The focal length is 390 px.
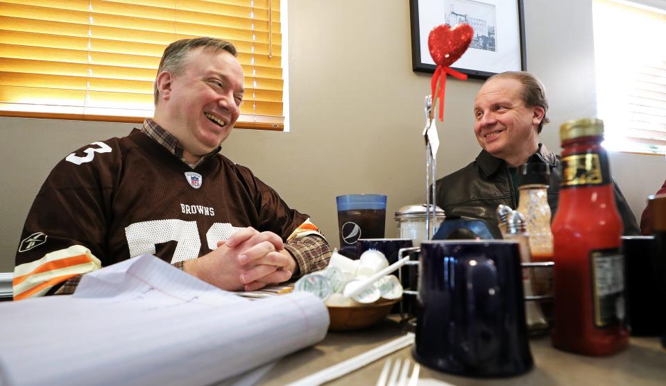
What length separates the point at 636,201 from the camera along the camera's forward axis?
2.13 metres

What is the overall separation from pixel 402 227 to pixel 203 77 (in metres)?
0.80

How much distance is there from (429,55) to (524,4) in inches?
25.9

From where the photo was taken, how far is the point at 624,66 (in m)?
2.27

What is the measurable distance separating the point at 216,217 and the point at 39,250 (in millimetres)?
424

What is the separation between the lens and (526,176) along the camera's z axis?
52 cm

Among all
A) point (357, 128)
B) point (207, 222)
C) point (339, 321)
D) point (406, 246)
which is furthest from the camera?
point (357, 128)

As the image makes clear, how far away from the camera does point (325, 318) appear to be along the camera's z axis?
447mm

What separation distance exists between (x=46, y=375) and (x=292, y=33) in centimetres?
154

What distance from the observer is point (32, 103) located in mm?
1289

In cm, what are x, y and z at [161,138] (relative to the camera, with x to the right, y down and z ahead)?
(-49, -16, 112)

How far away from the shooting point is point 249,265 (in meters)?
0.76

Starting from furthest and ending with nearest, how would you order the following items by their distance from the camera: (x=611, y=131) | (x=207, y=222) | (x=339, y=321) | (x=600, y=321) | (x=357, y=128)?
(x=611, y=131) → (x=357, y=128) → (x=207, y=222) → (x=339, y=321) → (x=600, y=321)

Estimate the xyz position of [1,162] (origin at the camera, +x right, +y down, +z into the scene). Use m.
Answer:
(-1.04, -0.10, 1.23)

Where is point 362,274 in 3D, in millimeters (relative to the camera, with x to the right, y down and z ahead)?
(41, 113, 544)

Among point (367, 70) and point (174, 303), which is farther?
point (367, 70)

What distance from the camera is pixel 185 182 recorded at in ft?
3.65

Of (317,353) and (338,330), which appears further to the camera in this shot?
(338,330)

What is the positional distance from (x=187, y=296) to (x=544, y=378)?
0.39m

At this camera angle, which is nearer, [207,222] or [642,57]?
[207,222]

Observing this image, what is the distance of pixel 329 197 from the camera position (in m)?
1.59

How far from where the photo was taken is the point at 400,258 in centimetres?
56

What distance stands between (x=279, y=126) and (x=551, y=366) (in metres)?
1.33
